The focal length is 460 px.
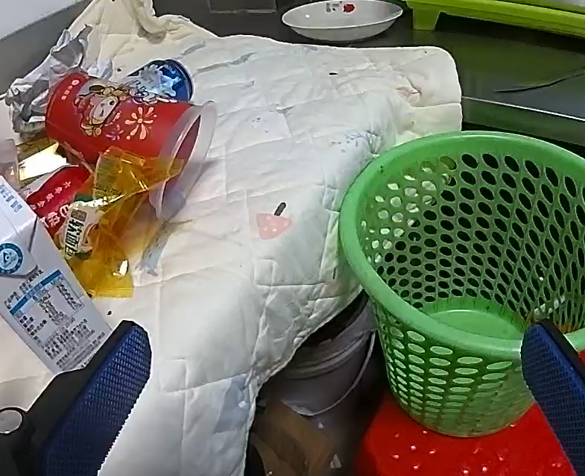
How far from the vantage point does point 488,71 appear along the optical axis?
1.593ft

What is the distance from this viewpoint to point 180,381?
24.3 cm

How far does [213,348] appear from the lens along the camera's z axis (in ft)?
0.863

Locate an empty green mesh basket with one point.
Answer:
[490,271]

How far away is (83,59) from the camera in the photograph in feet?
0.994

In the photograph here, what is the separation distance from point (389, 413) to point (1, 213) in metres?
0.440

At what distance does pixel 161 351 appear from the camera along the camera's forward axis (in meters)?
0.247

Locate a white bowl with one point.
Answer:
[341,17]

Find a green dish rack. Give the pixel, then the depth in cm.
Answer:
(510, 8), 51.6 cm

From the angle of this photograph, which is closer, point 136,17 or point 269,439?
point 136,17

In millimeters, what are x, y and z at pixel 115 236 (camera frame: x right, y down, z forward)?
(-108, 0, 266)

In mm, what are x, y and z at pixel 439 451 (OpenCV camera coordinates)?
(153, 235, 440)

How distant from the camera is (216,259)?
0.296 m

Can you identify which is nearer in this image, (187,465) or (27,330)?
(27,330)

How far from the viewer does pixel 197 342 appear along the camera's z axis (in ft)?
0.839

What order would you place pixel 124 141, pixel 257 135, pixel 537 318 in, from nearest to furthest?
pixel 124 141, pixel 257 135, pixel 537 318

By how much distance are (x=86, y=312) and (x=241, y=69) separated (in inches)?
16.34

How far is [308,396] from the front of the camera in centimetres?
78.9

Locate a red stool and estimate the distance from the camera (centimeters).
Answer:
[475, 472], 41.4 centimeters

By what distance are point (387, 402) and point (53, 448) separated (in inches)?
18.69

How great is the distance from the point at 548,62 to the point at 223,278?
49.9 centimetres
